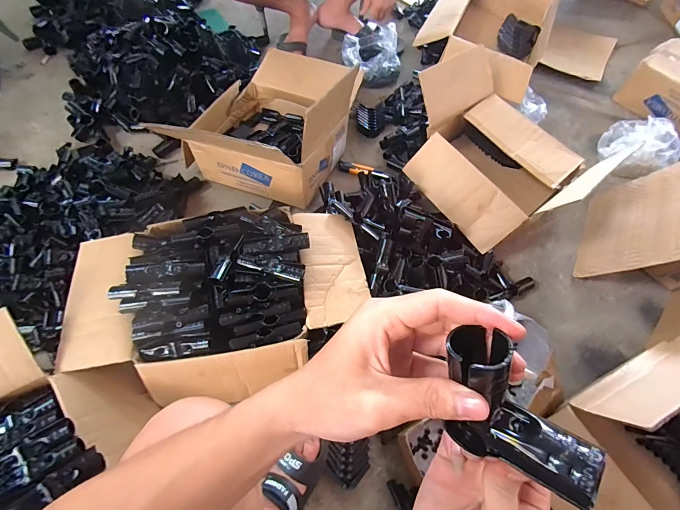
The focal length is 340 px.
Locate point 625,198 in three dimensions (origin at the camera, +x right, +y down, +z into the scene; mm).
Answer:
(770, -152, 899)

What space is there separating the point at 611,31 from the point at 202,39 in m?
1.77

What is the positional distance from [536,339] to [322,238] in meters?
0.49

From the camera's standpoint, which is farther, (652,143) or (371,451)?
(652,143)

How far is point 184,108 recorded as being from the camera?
107.7 cm

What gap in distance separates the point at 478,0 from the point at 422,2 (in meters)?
0.27

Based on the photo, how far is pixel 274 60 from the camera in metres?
1.00

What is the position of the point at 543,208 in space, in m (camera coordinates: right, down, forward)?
(0.483, -0.111, 0.797)

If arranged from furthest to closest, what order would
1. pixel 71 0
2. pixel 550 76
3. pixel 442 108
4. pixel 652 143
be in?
pixel 550 76
pixel 71 0
pixel 652 143
pixel 442 108

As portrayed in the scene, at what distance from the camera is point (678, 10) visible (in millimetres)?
1413

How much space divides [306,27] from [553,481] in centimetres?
139.9

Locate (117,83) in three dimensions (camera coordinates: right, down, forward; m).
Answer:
(-0.637, -0.493, 0.987)

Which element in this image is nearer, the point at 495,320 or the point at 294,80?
the point at 495,320

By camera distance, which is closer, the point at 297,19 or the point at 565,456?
the point at 565,456

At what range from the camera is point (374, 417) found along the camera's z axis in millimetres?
188

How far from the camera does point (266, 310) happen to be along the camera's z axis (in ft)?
2.13

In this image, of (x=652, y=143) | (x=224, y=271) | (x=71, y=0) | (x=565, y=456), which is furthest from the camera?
(x=71, y=0)

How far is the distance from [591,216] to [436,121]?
54.0cm

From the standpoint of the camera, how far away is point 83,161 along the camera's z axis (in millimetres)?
892

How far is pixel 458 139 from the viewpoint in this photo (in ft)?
3.45

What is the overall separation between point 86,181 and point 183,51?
1.553 feet

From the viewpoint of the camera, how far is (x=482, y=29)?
1.24m

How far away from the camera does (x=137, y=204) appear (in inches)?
32.62
